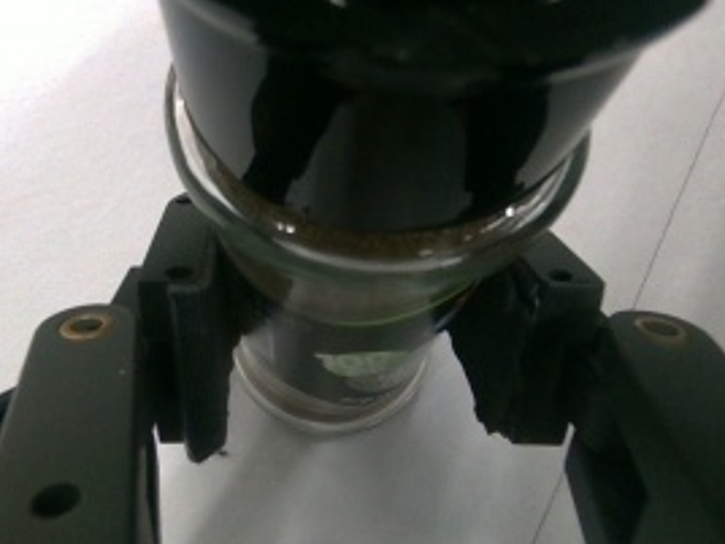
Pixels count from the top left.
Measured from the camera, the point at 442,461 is 4.7 in away.
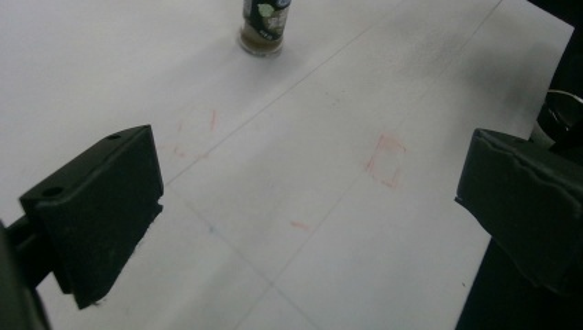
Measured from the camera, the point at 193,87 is 9.3 in away.
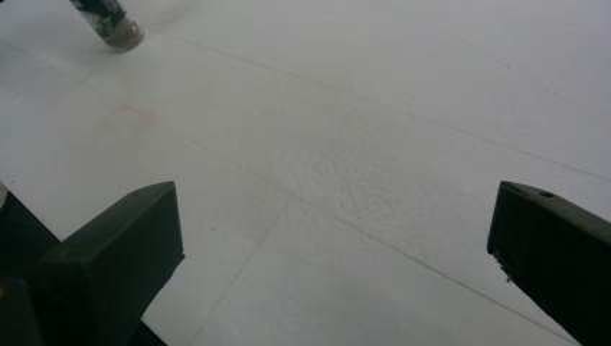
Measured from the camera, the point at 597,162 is 7.2 in away.
